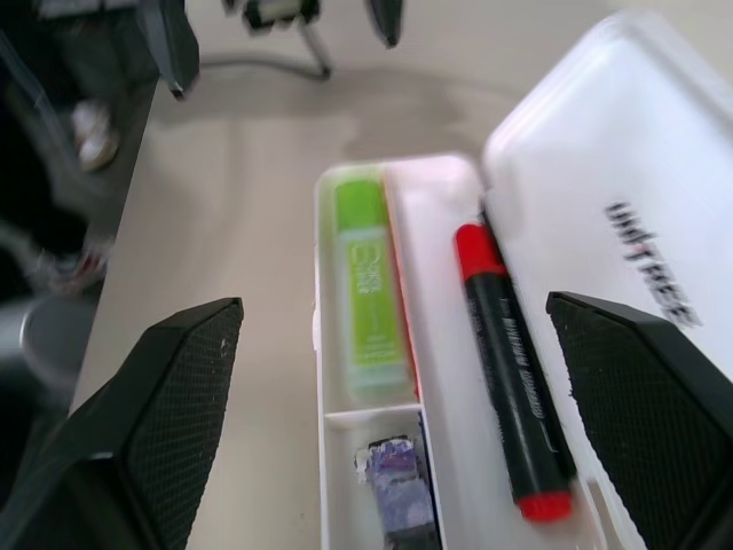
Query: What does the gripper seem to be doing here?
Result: It seems to be reaching for something in an open case, perhaps to pick up the marker.
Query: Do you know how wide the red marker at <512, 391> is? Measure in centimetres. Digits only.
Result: 2.2
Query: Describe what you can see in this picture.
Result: An open white case on a pale table holds a green-capped tube, a black marker with red ends and a worn purplish eraser-like piece, with dark gripper fingers on either side.
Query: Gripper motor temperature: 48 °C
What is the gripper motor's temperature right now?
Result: The gripper motor is at 48 °C.
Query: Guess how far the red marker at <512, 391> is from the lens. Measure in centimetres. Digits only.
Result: 17.1
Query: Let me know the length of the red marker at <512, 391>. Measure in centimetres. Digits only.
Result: 13.1
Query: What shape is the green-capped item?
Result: A cylinder, like a tube
